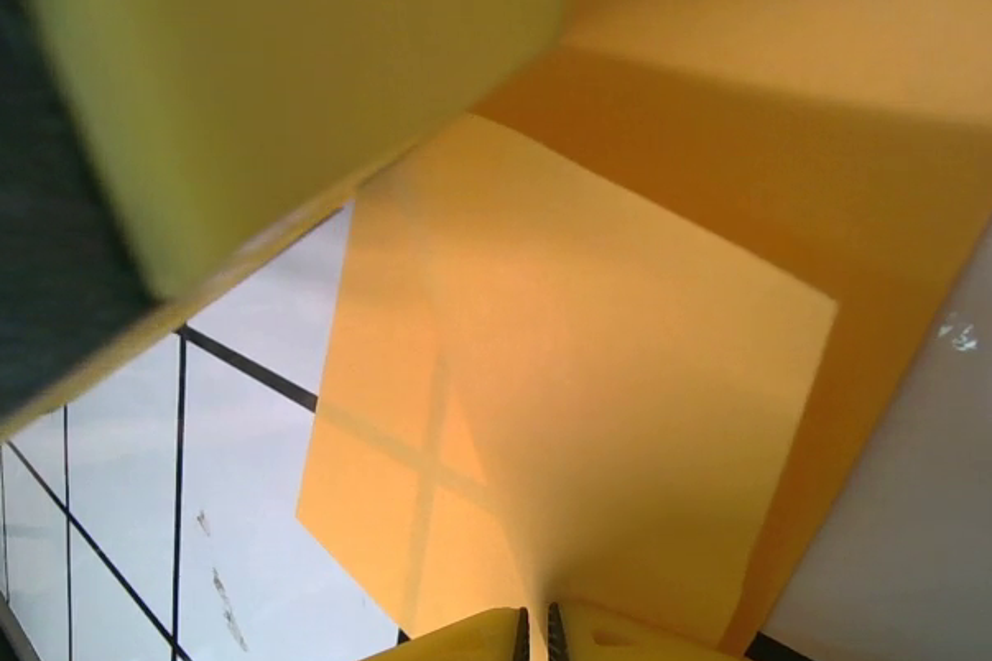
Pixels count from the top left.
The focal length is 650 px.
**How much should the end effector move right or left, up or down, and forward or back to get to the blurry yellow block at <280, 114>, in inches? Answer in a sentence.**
Using the gripper's own axes, the move from the fingertips to the blurry yellow block at <280, 114> is 0.6 in to the left, 2.8 in up and 1.3 in back.

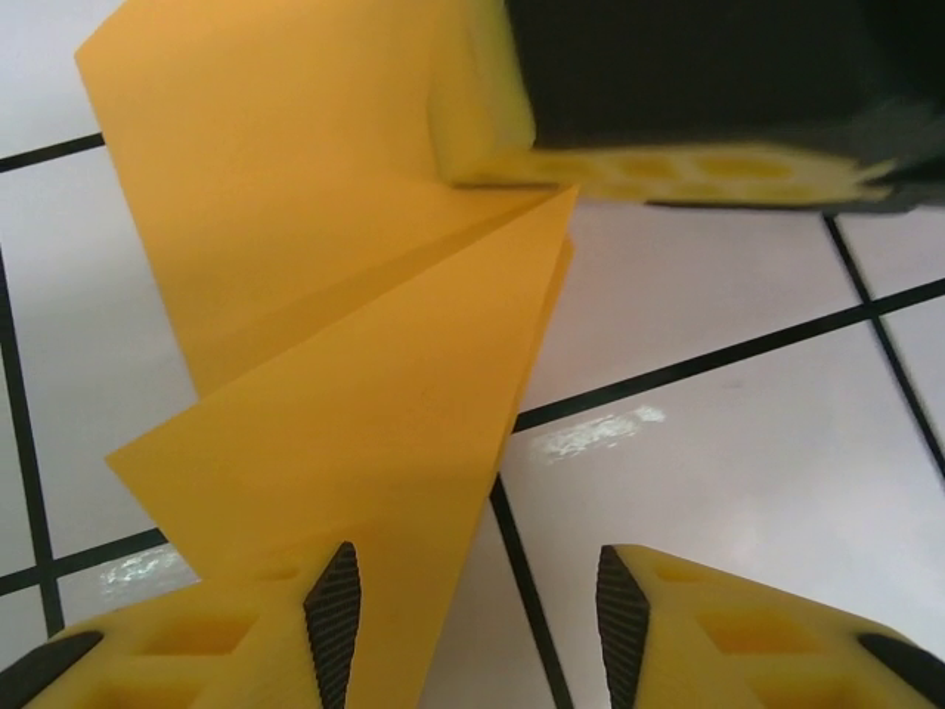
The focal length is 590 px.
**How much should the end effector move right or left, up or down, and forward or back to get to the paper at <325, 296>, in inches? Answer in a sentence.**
Using the gripper's own axes, the move from the fingertips to the paper at <325, 296> is 1.4 in to the left, 0.9 in up and 2.5 in forward.

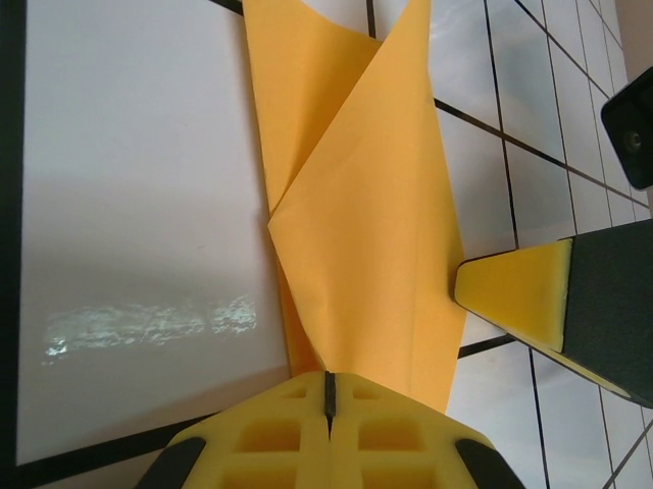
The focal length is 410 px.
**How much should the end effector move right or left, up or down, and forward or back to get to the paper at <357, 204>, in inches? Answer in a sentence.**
Using the gripper's own axes, the move from the fingertips to the paper at <357, 204> is 0.3 in to the right, 1.4 in up and 1.2 in forward.

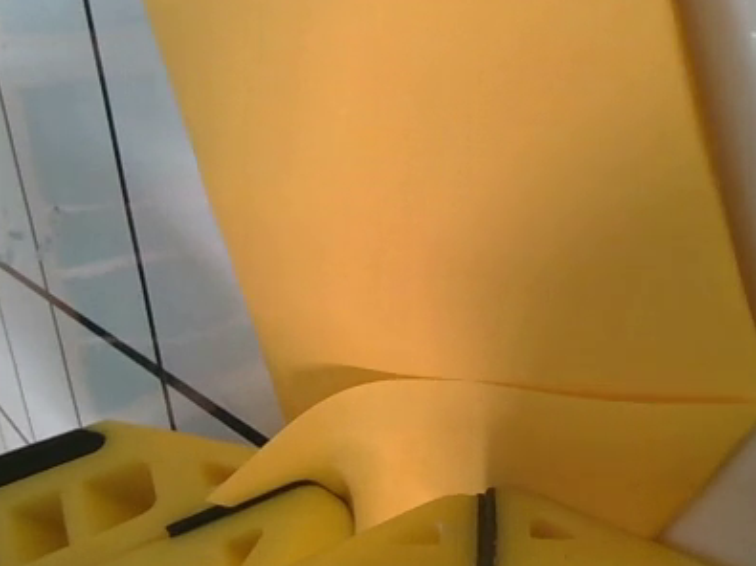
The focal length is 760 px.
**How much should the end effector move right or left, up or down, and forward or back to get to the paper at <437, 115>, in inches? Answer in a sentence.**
Using the gripper's own axes, the move from the fingertips to the paper at <437, 115> is 0.2 in to the left, 1.9 in up and 0.6 in forward.

